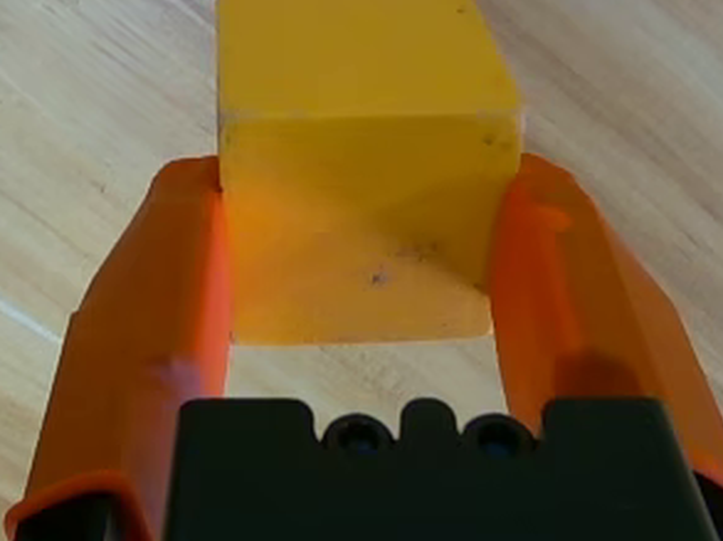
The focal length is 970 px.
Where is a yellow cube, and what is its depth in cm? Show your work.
Position in the image: (371, 100)
Edges: (223, 167), (519, 159)
Size in pixels = √((519 - 223)² + (167 - 159)²) = 296 px
Actual size ≈ 4.0 cm
Distance = focal length · actual size / size in pixels = 970 · 4.0 / 296 = 13.1 cm
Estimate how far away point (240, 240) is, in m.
0.14
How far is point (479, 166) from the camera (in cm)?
13.1
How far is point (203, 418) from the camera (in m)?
0.08
